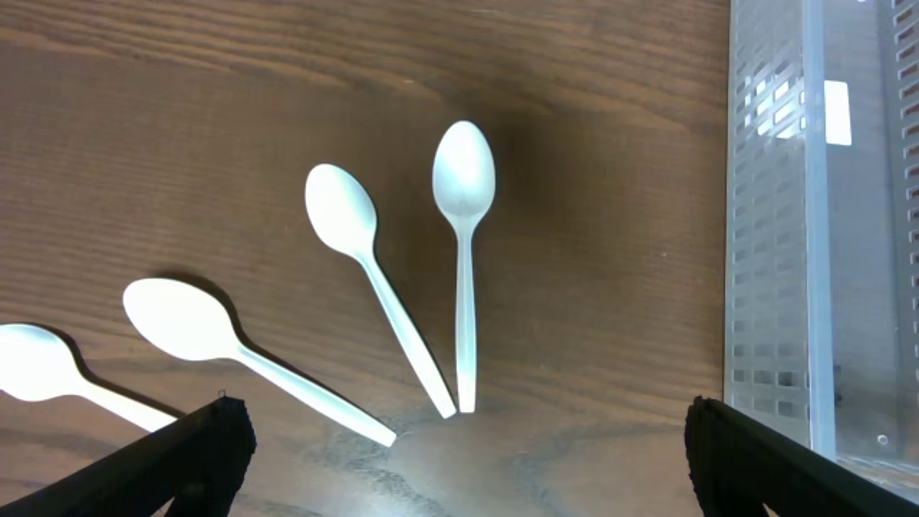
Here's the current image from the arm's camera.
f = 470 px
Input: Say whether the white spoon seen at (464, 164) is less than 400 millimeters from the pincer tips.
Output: Yep
